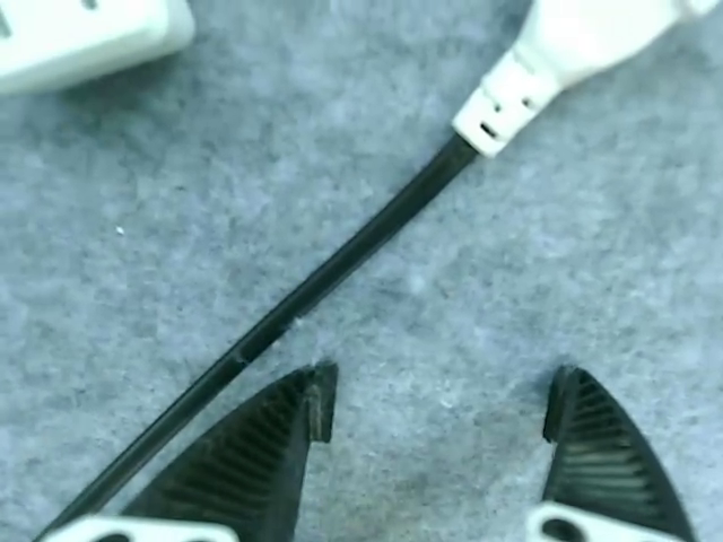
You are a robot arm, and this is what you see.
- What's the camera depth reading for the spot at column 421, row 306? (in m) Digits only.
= 0.118
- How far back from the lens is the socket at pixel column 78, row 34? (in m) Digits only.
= 0.078
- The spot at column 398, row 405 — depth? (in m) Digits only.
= 0.129
